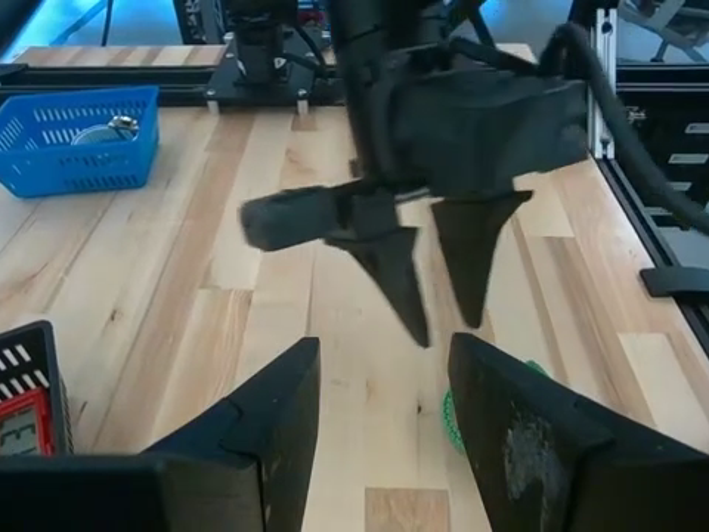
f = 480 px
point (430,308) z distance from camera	0.358m
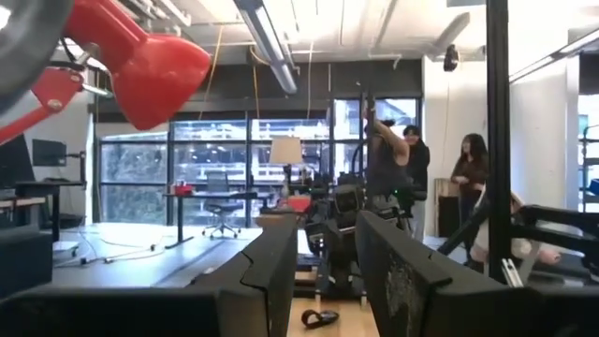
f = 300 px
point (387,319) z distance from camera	0.079m
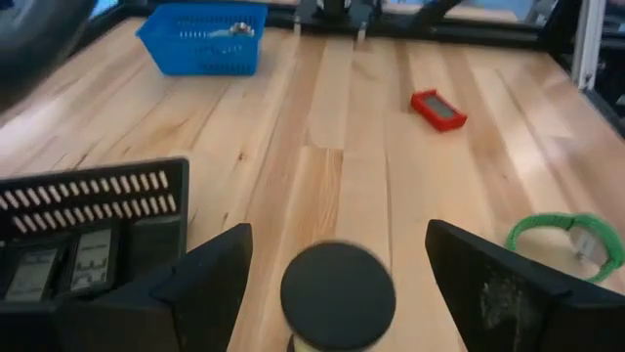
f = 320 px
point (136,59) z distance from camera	0.455m
